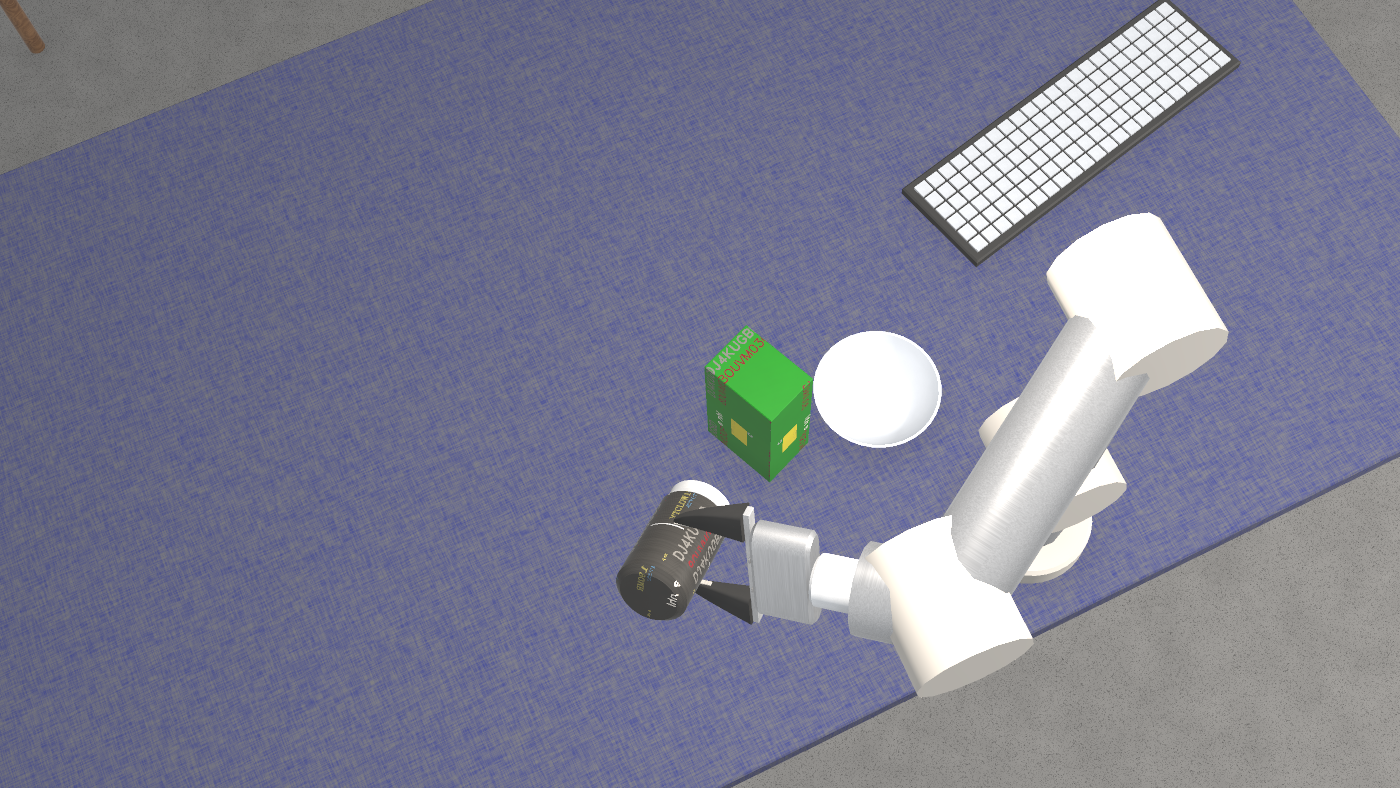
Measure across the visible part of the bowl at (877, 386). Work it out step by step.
Real size ≈ 13.2 cm
Edges: (872, 446), (882, 331)
Size in pixels = √((882 − 872)² + (446 − 331)²) = 115 px
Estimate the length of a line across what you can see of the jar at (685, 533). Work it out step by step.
Real size ≈ 13.0 cm
Edges: (638, 613), (713, 488)
Size in pixels = √((713 − 638)² + (613 − 488)²) = 146 px
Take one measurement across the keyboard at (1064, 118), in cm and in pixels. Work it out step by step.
Real size ≈ 12.9 cm
Edges: (1040, 87), (1102, 169)
Size in pixels = √((1102 − 1040)² + (169 − 87)²) = 103 px
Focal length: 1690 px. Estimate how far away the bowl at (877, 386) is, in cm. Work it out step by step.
Distance = focal length × real size ÷ size in pixels = 1690 × 13.2 ÷ 115 = 194.0 cm
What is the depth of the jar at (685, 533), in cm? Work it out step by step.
Distance = focal length × real size ÷ size in pixels = 1690 × 13.0 ÷ 146 = 150.5 cm
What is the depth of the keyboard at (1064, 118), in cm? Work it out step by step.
Distance = focal length × real size ÷ size in pixels = 1690 × 12.9 ÷ 103 = 211.7 cm
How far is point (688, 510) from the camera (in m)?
1.455
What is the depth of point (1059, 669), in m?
2.451
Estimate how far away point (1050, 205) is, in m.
1.987
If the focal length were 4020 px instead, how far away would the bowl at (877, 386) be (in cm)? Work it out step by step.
Distance = focal length × real size ÷ size in pixels = 4020 × 13.2 ÷ 115 = 461.4 cm
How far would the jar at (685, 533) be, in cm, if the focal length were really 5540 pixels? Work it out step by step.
Distance = focal length × real size ÷ size in pixels = 5540 × 13.0 ÷ 146 = 493.3 cm
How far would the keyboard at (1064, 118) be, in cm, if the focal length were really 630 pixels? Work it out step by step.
Distance = focal length × real size ÷ size in pixels = 630 × 12.9 ÷ 103 = 78.9 cm
